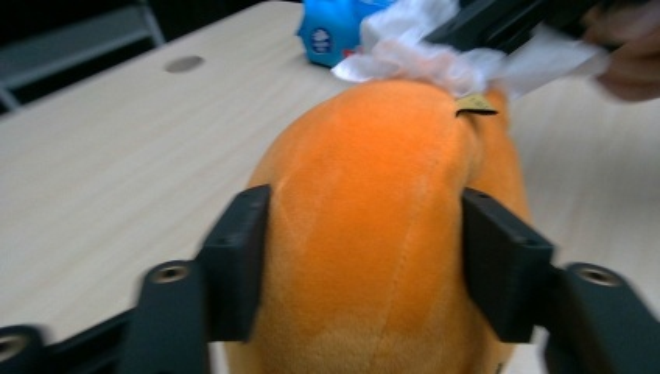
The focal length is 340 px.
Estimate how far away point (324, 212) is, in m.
0.081
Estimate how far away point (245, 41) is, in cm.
46.8
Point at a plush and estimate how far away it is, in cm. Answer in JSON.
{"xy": [369, 165], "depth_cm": 8.5}
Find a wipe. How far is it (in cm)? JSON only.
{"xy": [394, 56], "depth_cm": 12.0}
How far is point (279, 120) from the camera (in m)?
0.319
